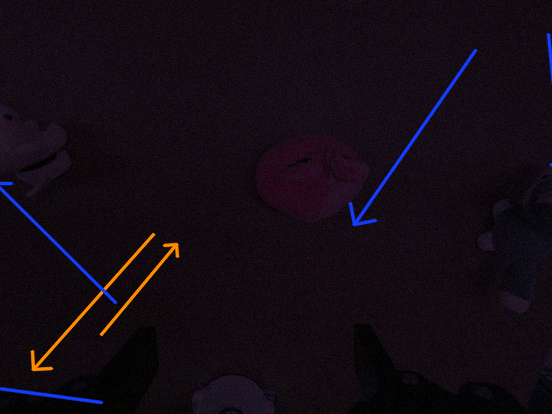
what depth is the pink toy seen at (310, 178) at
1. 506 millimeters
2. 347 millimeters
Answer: 1. 506 millimeters
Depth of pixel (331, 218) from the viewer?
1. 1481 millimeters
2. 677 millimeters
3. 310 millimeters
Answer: 2. 677 millimeters
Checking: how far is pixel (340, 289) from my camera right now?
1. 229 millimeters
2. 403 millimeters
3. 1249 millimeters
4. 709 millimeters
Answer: 4. 709 millimeters
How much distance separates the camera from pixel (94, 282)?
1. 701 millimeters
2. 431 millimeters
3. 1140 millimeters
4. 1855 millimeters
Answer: 1. 701 millimeters
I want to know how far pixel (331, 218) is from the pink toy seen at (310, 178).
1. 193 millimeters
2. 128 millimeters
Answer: 1. 193 millimeters
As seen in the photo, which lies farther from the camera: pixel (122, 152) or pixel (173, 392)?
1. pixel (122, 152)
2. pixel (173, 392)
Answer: 2. pixel (173, 392)
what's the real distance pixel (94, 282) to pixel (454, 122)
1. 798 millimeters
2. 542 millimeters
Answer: 1. 798 millimeters
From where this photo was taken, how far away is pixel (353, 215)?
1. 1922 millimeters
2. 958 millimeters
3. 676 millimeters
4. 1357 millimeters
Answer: 3. 676 millimeters
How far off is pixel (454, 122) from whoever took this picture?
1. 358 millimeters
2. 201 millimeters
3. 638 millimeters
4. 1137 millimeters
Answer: 3. 638 millimeters
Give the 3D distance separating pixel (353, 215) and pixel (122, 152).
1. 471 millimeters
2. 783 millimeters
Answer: 1. 471 millimeters
